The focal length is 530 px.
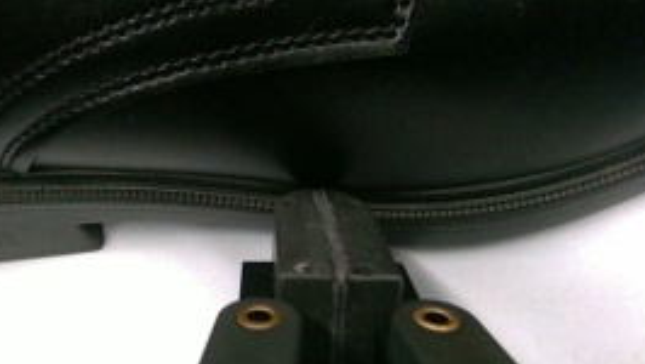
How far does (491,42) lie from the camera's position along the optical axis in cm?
11.5

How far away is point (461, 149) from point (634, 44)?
4.2cm

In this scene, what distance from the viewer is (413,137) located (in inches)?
5.09

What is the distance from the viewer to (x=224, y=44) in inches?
4.16

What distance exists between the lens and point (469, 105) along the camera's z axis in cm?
12.5

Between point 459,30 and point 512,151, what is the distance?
37 mm

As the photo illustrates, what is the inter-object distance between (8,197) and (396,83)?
0.301 feet

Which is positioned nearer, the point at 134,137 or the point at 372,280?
the point at 372,280

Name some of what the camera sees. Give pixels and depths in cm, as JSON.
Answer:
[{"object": "shoe", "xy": [260, 47], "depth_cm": 10.7}]

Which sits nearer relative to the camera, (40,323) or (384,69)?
(384,69)

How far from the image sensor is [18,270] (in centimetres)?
16.2

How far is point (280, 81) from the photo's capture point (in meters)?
0.11

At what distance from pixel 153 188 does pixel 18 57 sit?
0.128ft

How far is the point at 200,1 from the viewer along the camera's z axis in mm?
101

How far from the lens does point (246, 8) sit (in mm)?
103

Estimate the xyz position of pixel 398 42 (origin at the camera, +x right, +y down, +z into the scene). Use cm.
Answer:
(1.5, -2.8, 11.0)

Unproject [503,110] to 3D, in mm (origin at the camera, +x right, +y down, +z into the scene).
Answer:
(41, -17, 128)

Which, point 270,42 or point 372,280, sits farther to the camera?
point 270,42
